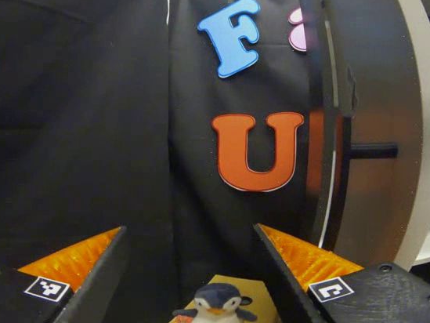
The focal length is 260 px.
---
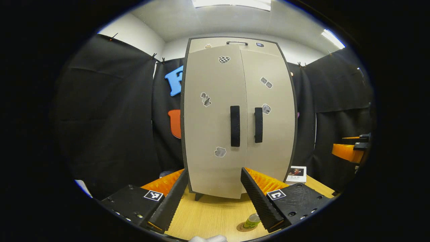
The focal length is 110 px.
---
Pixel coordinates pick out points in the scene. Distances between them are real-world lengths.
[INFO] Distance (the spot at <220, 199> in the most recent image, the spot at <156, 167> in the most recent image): 762 mm.
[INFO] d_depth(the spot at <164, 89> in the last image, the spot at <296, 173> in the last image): 562 mm.
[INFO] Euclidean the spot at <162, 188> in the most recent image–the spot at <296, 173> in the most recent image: 722 mm.
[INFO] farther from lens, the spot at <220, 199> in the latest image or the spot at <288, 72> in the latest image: The spot at <220, 199> in the latest image.
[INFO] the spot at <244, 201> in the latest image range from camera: 435 mm.
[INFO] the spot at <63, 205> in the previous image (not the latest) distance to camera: 596 mm.
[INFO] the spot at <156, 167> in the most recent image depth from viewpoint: 900 mm.
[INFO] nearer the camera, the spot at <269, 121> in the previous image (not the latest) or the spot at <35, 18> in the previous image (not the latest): The spot at <35, 18> in the previous image (not the latest).
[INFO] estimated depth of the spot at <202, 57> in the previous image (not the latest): 926 mm.
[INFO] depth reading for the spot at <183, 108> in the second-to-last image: 947 mm.
